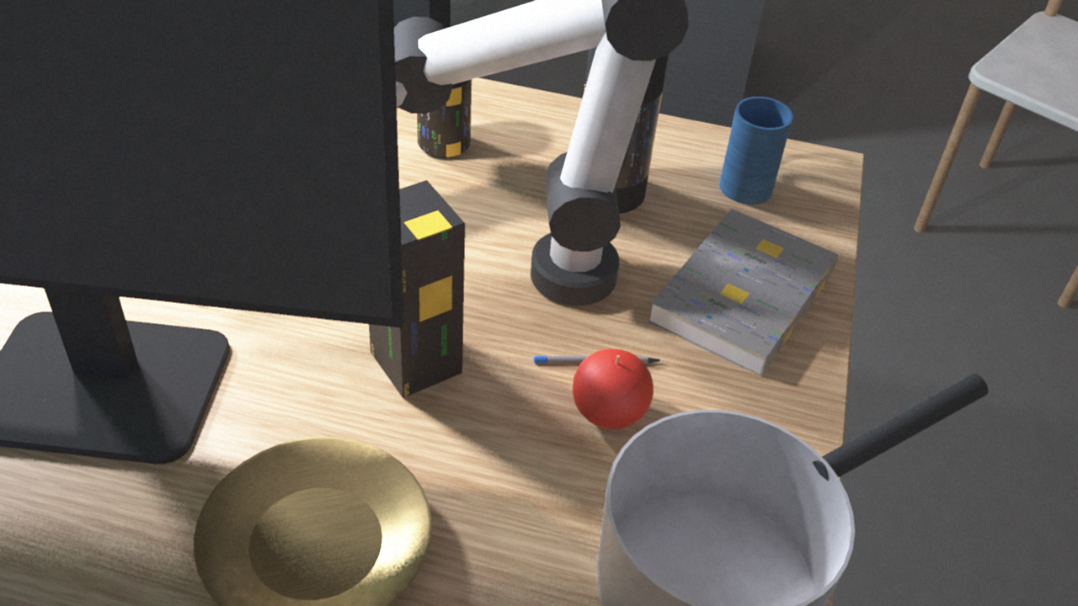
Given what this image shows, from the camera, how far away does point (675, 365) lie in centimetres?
114.6

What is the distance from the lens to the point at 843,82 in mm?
3240

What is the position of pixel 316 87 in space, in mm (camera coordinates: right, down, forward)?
(-163, -158, 804)

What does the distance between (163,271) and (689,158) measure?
2.323ft

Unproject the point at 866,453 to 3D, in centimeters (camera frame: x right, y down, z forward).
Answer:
(27.7, 12.7, 92.7)

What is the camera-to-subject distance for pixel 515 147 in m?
1.401

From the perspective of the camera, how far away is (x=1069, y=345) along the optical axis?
2502mm

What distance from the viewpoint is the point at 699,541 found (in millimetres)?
988

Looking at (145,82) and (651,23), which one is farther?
(651,23)

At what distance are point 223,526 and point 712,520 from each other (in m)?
0.437

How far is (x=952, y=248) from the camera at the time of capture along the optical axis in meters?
2.722

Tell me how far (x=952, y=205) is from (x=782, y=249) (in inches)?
70.81

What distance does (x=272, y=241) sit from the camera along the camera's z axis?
3.004 ft

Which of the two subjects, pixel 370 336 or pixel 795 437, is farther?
pixel 370 336

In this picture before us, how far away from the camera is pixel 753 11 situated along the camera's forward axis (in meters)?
2.680

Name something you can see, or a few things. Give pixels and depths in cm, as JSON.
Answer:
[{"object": "plate", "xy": [313, 528], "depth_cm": 97.3}, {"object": "box", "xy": [426, 295], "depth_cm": 101.2}]

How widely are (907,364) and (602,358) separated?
1574 millimetres

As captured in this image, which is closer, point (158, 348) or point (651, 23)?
point (651, 23)
